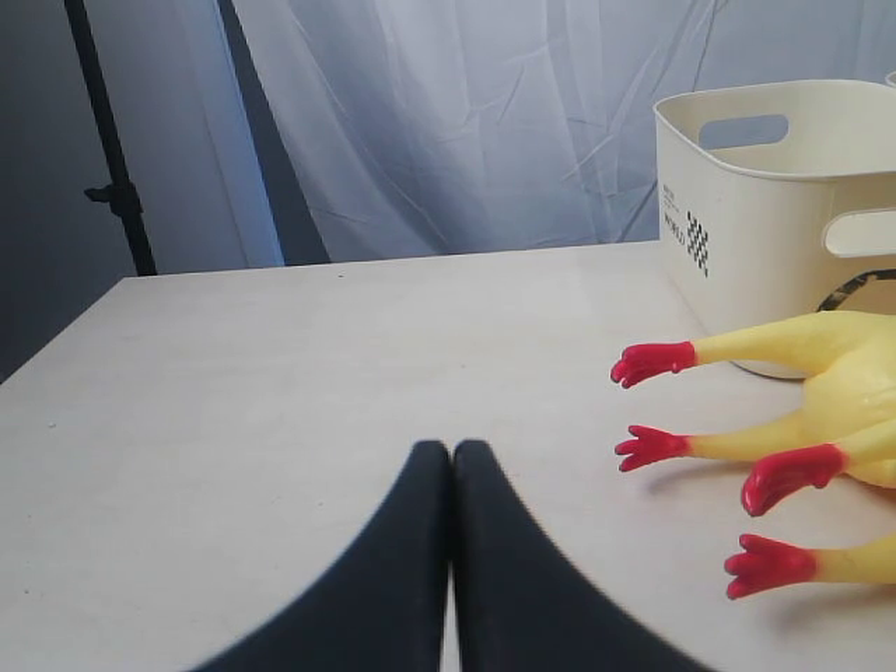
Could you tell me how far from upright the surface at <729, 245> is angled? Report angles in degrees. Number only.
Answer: 4
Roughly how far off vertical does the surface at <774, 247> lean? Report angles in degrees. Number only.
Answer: 3
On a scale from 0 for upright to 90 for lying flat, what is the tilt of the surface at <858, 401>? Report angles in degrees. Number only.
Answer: 34
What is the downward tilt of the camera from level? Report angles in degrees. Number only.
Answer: 30
